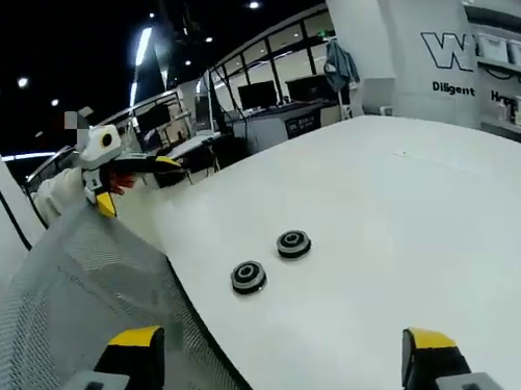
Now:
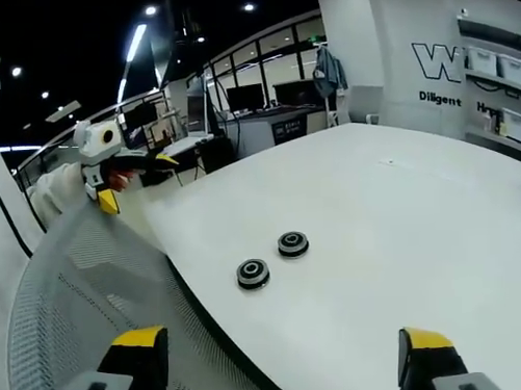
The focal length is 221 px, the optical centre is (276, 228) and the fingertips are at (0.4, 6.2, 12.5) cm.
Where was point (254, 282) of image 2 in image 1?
[249, 286]
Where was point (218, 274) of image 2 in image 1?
[214, 277]
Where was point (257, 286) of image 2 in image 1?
[252, 290]
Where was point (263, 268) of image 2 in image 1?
[259, 271]
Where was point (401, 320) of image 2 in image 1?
[407, 322]
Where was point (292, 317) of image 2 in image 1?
[288, 323]
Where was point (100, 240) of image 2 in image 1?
[98, 242]
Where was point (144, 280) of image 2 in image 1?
[140, 283]
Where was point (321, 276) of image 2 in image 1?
[323, 276]
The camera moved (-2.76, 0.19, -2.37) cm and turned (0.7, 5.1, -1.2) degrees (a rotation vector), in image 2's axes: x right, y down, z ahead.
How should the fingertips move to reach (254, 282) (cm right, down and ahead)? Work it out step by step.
In image 1: (249, 286)
Lens distortion: small
Corrected for the turn = (249, 286) rotated by (-0.7, -5.1, 1.2) degrees = (227, 289)
Parallax in x = 227 − 254 = -27 px
Pixels from centre = 227 − 276 = -49 px
Depth = (focal length × move right − pixels from centre × move ahead) / parallax = (221 × (-2.76) − (-49) × (-2.37)) / (-27) = (-609.96 − 116.13) / (-27) = -726.09 / (-27) = 26.9 cm
Right of the camera ≈ -2.8 cm
Down from the camera ≈ 6.7 cm
Offset = (right, down, depth) − fingertips = (-2.8, 6.7, 26.9) − (0.4, 6.2, 12.5) = (-3.2, 0.5, 14.4) cm
Is that point where the fingertips would close? no
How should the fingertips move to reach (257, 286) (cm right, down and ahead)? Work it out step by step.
In image 1: (252, 290)
Lens distortion: small
Corrected for the turn = (252, 290) rotated by (-0.7, -5.1, 1.2) degrees = (230, 293)
Parallax in x = 230 − 257 = -27 px
Pixels from centre = 230 − 276 = -46 px
Depth = (focal length × move right − pixels from centre × move ahead) / parallax = (221 × (-2.76) − (-46) × (-2.37)) / (-27) = (-609.96 − 109.02) / (-27) = -718.98 / (-27) = 26.6 cm
Right of the camera ≈ -2.4 cm
Down from the camera ≈ 7.2 cm
Offset = (right, down, depth) − fingertips = (-2.4, 7.2, 26.6) − (0.4, 6.2, 12.5) = (-2.8, 1.0, 14.1) cm
Is that point where the fingertips would close? no
